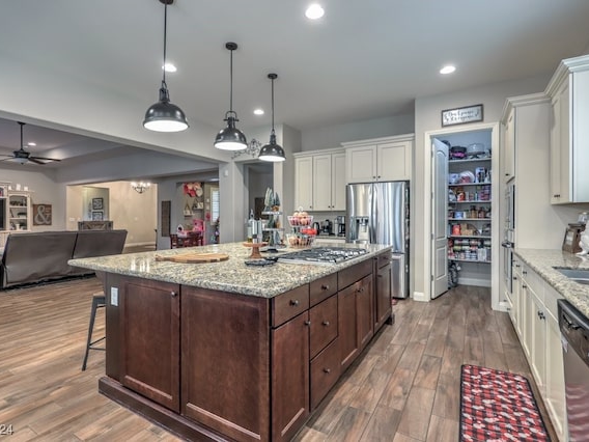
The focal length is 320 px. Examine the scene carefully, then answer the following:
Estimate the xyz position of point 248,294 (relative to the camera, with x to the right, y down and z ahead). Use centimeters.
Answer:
(-22, 34, 148)

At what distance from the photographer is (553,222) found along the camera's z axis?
309cm

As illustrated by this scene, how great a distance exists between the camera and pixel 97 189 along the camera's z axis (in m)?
11.4

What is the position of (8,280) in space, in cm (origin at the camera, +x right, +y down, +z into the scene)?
(-461, 96, 502)

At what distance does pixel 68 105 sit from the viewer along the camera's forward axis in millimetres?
3630

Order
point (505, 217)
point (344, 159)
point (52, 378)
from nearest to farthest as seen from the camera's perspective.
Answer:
point (52, 378)
point (505, 217)
point (344, 159)

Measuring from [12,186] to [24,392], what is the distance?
9.54 m

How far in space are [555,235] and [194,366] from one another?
3.36 m

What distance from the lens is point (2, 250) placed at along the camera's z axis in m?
5.52

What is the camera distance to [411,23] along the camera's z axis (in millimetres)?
2803

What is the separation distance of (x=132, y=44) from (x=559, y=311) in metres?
3.79

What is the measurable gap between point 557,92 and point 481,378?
2423 millimetres

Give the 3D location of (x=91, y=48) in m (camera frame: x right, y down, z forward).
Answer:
(-1.98, -1.69, 3.06)

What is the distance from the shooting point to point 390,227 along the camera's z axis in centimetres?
477

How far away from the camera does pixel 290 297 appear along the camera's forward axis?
5.35 ft

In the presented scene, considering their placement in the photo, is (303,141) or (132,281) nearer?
(132,281)

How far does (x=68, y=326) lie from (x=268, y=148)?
3.00 metres

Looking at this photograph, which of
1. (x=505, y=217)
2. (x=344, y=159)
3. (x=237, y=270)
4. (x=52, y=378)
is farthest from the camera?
(x=344, y=159)

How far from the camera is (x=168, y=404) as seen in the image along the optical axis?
6.03 feet

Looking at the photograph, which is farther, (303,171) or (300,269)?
(303,171)

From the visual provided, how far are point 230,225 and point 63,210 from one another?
24.6 ft

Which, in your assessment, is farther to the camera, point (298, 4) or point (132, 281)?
point (298, 4)

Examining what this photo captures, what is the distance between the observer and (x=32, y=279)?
5.30 metres
